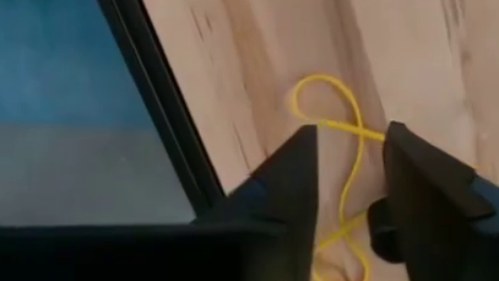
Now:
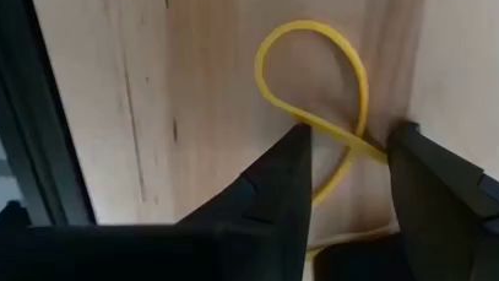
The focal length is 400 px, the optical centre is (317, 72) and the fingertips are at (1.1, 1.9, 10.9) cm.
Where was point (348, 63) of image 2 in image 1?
[340, 89]
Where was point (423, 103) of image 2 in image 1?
[387, 98]
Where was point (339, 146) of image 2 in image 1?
[352, 136]
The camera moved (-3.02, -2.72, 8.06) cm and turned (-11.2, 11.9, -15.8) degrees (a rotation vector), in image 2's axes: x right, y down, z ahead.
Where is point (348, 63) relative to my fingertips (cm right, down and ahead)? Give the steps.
In image 1: (340, 89)
Lens distortion: small
With the camera's turn undone = (340, 89) rotated by (11.2, -11.9, 15.8) degrees = (262, 5)
Disparity in x = 262 − 348 = -86 px
Pixels from centre = 262 − 317 = -55 px
Depth = (focal length × move right − pixels from centre × move ahead) ÷ disparity = (400 × (-3.02) − (-55) × 8.06) ÷ (-86) = (-1208 − (-443.3)) ÷ (-86) = -764.7 ÷ (-86) = 8.9 cm
Right of the camera = (x − centre x) × depth ÷ focal length = (348 − 317) × 8.9 ÷ 400 = 0.7 cm
Down from the camera = (y − centre y) × depth ÷ focal length = (63 − 72) × 8.9 ÷ 400 = -0.2 cm
Offset = (right, down, depth) − fingertips = (0.7, -0.2, 8.9) − (1.1, 1.9, 10.9) = (-0.4, -2.1, -2.0) cm
Would closing now pinch that exact spot? no
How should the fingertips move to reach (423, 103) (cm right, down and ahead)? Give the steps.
In image 1: (387, 98)
Lens distortion: small
With the camera's turn undone = (387, 98) rotated by (11.2, -11.9, 15.8) degrees = (305, 27)
Disparity in x = 305 − 423 = -118 px
Pixels from centre = 305 − 317 = -12 px
Depth = (focal length × move right − pixels from centre × move ahead) ÷ disparity = (400 × (-3.02) − (-12) × 8.06) ÷ (-118) = (-1208 − (-96.72)) ÷ (-118) = -1111.28 ÷ (-118) = 9.4 cm
Right of the camera = (x − centre x) × depth ÷ focal length = (423 − 317) × 9.4 ÷ 400 = 2.5 cm
Down from the camera = (y − centre y) × depth ÷ focal length = (103 − 72) × 9.4 ÷ 400 = 0.7 cm
Offset = (right, down, depth) − fingertips = (2.5, 0.7, 9.4) − (1.1, 1.9, 10.9) = (1.4, -1.2, -1.5) cm
Would closing now pinch that exact spot? maybe
